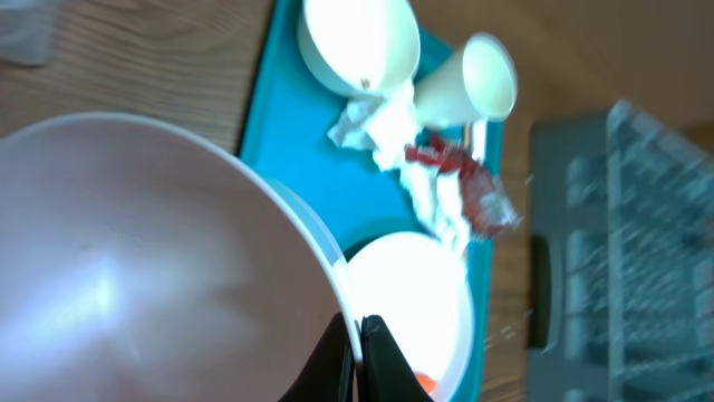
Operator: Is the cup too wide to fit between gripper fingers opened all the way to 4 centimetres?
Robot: yep
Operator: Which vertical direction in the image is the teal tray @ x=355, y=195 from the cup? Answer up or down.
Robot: down
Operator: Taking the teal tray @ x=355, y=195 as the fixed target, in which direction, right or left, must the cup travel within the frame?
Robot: left
